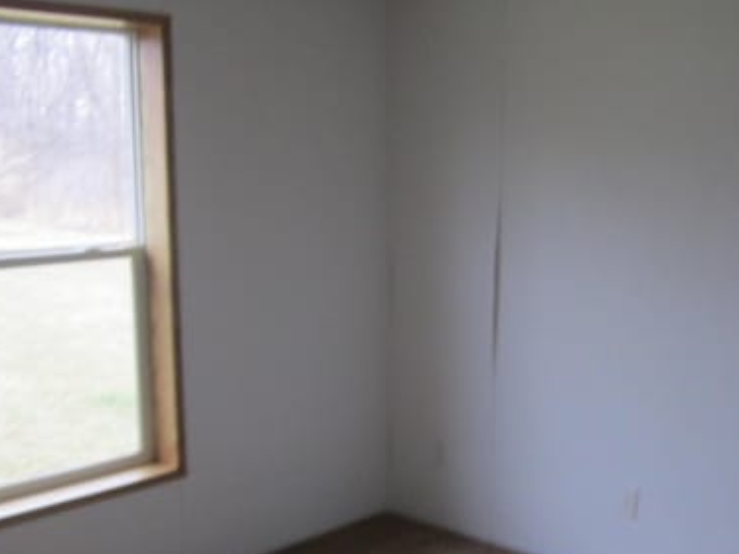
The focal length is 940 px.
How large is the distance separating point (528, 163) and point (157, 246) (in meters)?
1.47

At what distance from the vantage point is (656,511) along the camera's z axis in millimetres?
3432

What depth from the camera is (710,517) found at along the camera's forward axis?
10.8ft

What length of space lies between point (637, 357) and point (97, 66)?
2.21 meters

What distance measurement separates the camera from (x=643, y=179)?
340cm

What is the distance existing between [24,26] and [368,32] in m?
1.48

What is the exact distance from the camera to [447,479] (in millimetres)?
4168

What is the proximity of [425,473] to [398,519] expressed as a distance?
0.27 m

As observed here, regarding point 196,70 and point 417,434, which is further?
point 417,434

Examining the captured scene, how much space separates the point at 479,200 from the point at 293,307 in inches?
35.2

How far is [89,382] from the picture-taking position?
3.50 meters

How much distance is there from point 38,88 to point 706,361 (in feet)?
8.13

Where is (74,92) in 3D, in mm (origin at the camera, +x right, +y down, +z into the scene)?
(-1024, -637, 3395)

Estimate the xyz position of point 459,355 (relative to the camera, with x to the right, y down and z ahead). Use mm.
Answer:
(391, 340, 4069)

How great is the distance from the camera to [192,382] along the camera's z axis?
365 centimetres

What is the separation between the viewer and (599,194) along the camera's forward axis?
3529mm

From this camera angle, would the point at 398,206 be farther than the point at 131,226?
Yes

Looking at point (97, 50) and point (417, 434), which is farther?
point (417, 434)

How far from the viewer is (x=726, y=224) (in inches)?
125

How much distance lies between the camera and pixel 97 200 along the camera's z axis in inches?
137

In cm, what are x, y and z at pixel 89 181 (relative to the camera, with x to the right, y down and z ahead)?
(-100, -34, 346)
